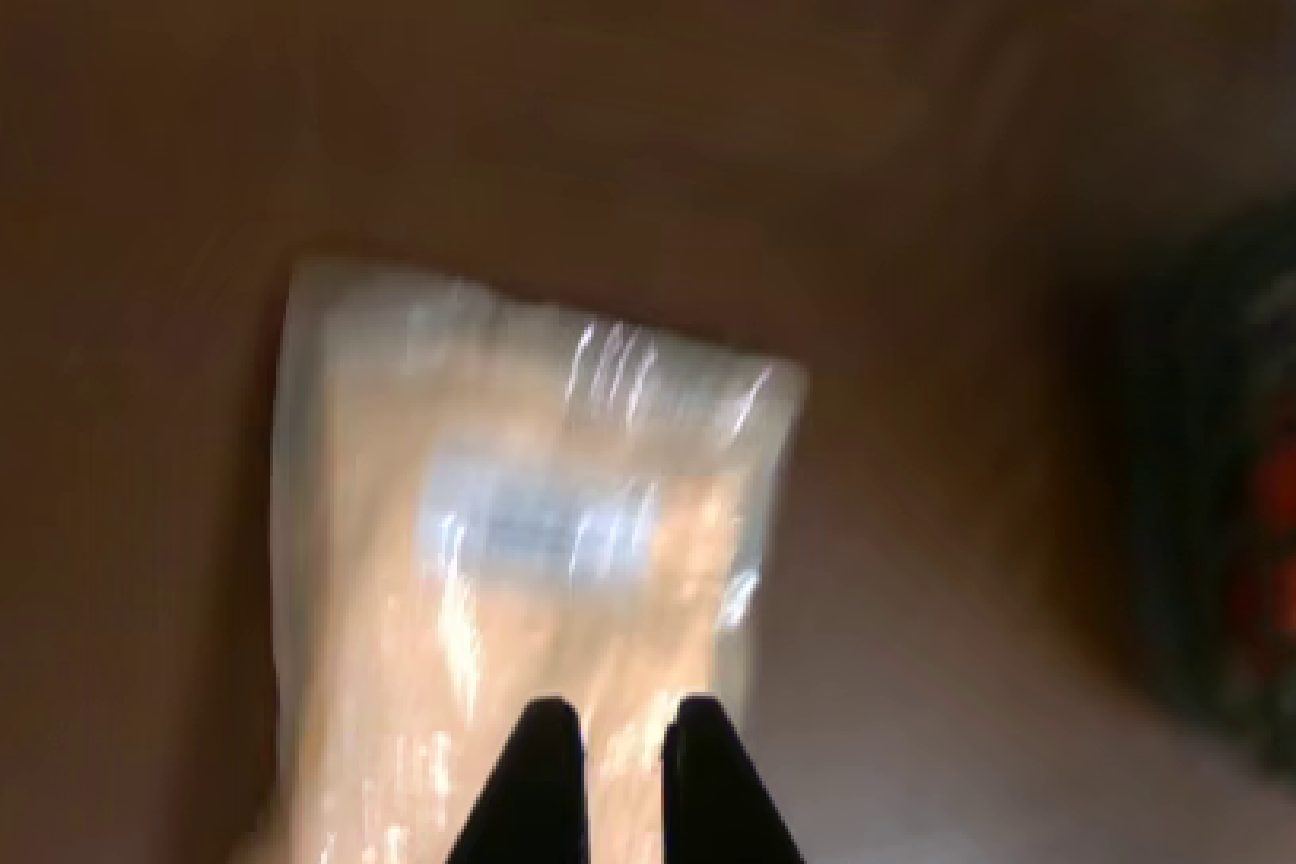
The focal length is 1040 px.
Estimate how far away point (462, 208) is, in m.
0.302
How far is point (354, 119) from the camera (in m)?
0.290
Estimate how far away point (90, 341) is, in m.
0.253
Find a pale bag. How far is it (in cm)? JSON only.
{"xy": [519, 547], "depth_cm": 29.2}
